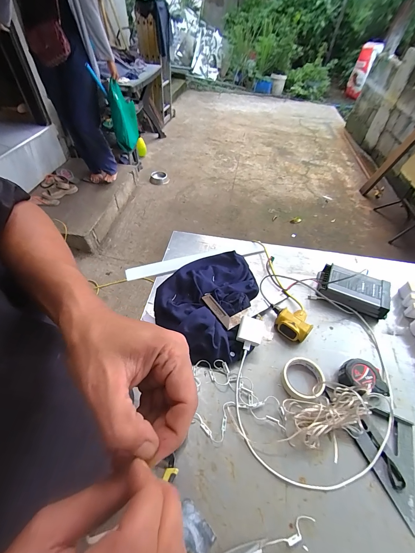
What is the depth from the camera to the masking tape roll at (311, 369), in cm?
57.0
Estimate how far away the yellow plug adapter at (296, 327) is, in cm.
65.9
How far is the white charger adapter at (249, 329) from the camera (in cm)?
60.7
